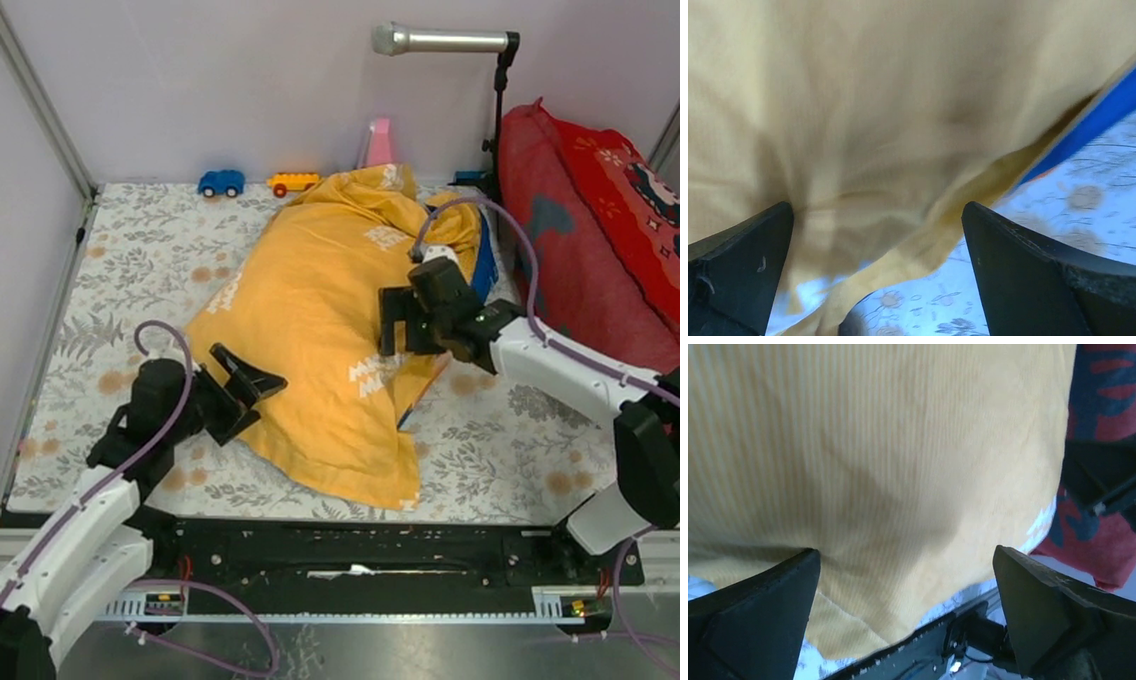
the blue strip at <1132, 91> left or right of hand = right
